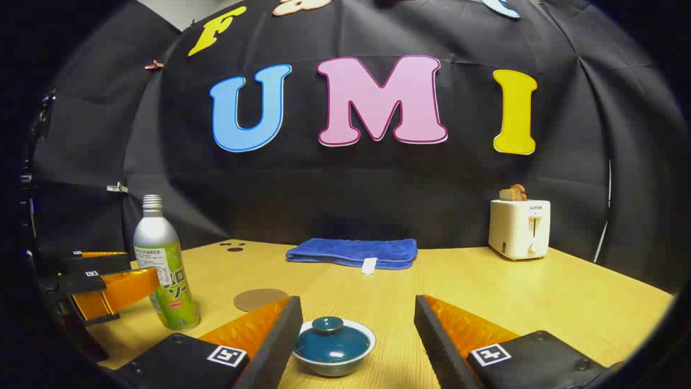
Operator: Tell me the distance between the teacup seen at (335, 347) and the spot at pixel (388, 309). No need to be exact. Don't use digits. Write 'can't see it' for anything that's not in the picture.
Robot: twenty centimetres
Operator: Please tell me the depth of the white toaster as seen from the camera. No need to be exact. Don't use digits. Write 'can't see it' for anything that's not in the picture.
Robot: forty-four centimetres
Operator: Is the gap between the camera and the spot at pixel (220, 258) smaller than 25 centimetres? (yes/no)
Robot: no
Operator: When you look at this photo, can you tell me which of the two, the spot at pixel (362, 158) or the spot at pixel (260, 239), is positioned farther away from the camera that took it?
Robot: the spot at pixel (260, 239)
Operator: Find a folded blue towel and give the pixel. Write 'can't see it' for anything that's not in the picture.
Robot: (352, 253)
